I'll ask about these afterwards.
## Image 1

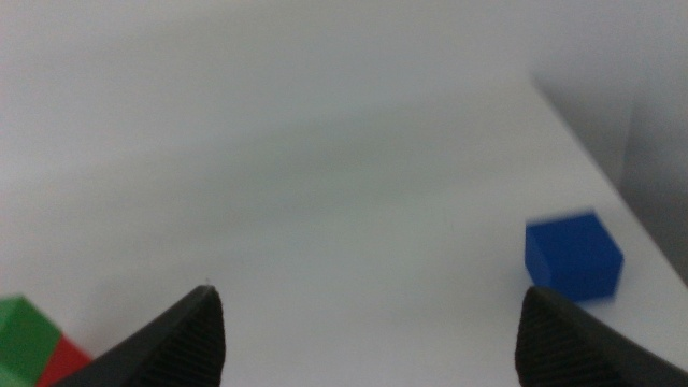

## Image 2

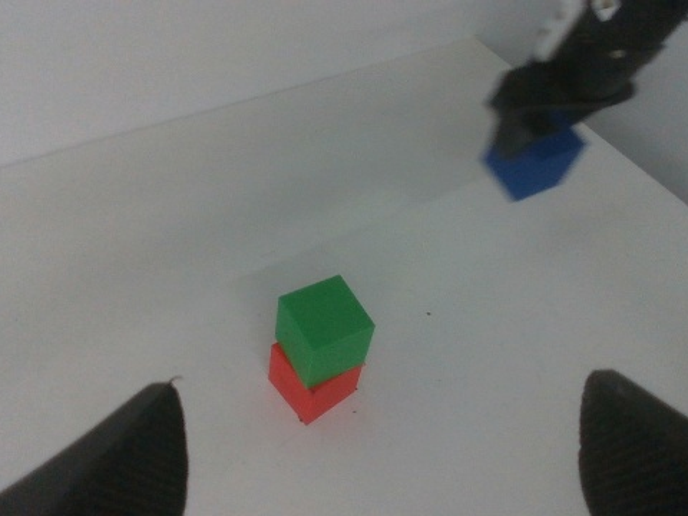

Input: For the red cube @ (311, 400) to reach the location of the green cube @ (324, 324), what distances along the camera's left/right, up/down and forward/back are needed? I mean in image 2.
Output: 11 mm to the right, 59 mm up, 38 mm back.
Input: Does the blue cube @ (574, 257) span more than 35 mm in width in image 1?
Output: Yes.
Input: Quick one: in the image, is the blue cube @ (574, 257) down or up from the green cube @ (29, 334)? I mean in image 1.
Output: Up.
